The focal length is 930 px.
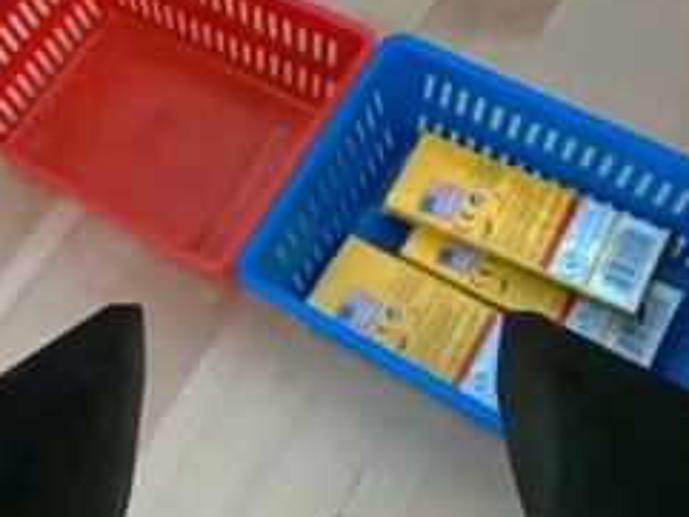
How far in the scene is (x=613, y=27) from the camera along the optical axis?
0.418 metres

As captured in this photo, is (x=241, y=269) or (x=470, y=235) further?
(x=470, y=235)

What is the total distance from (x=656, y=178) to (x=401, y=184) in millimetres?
90

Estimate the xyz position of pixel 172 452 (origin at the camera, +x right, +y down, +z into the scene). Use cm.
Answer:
(-6.6, 7.3, 35.3)

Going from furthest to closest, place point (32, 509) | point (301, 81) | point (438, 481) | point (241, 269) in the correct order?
point (301, 81) > point (438, 481) > point (241, 269) > point (32, 509)

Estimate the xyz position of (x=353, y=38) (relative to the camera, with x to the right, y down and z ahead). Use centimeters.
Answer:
(0.3, -8.5, 35.6)

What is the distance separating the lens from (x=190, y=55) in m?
0.417

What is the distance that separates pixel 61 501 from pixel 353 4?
380mm

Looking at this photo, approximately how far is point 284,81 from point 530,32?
0.368ft

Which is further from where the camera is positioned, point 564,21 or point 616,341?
point 564,21

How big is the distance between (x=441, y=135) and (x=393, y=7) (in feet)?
0.277

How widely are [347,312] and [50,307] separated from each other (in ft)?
0.406

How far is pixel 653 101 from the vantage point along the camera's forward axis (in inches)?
15.89

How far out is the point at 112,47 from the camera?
1.375 feet

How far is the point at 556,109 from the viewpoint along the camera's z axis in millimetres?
339

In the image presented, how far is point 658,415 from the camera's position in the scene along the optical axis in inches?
3.22

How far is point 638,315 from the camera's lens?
0.347m

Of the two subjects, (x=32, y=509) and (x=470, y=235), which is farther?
(x=470, y=235)

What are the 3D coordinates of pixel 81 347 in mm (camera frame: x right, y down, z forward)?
(-26, 9, 91)

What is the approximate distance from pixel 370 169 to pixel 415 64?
0.154 ft

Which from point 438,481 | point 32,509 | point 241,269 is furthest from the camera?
point 438,481

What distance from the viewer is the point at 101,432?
8.4cm

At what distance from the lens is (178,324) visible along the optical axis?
14.62 inches
